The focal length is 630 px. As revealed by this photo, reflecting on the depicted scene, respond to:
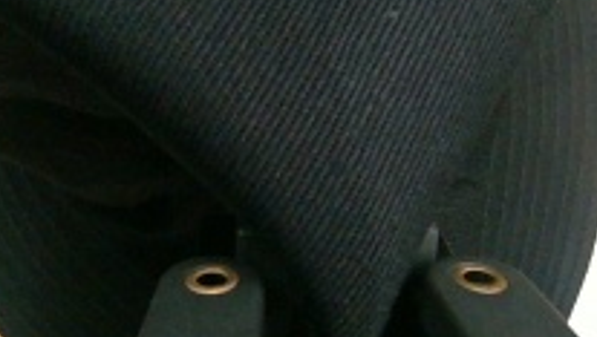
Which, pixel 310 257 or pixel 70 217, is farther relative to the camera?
pixel 70 217

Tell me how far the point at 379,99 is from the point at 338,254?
0.062 ft

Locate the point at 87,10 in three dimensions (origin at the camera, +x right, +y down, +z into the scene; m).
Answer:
(-0.024, -0.018, 0.068)

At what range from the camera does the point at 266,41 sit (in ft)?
0.232

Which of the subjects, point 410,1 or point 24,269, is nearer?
point 410,1

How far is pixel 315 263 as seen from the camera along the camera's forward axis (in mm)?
75

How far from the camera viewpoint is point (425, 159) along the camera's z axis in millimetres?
78

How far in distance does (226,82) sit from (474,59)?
3.1 cm

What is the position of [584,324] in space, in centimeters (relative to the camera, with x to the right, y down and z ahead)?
(17.2, 9.4, 39.3)

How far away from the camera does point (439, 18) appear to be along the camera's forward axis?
2.98 inches

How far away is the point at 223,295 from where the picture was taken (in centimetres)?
7.5

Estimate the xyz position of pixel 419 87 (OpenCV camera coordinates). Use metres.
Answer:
(0.014, -0.010, 0.076)

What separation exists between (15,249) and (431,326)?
10.2cm

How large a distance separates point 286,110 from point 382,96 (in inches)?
0.45

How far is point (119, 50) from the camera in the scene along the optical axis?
0.069 metres

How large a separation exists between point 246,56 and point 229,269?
0.092ft

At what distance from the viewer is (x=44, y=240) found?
0.139m

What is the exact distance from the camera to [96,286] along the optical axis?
0.139m

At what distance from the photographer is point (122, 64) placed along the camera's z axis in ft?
0.227
